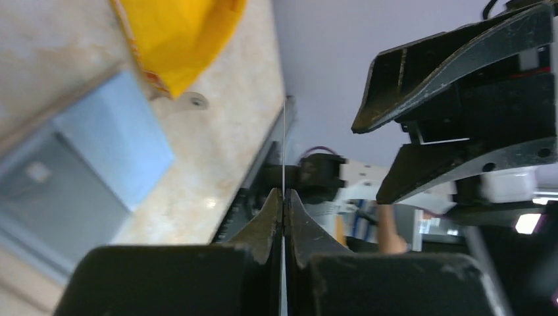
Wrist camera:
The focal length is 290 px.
my fingertips and the yellow garment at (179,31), less than 100 millimetres apart?
No
